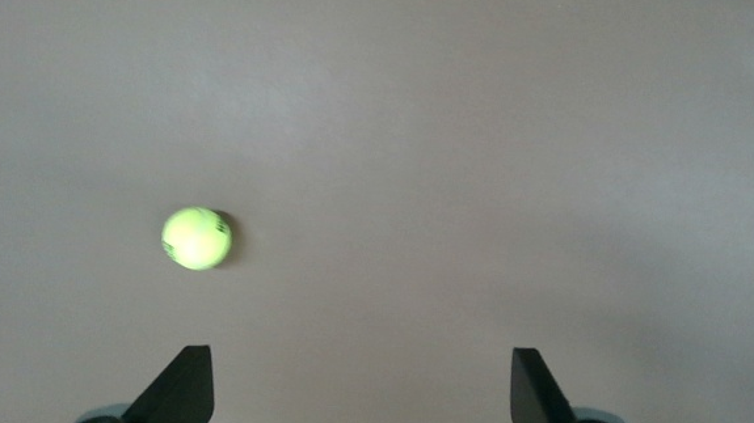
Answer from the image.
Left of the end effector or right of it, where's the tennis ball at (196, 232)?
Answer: Left
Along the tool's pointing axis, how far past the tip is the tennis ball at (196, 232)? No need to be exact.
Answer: 0.38 m
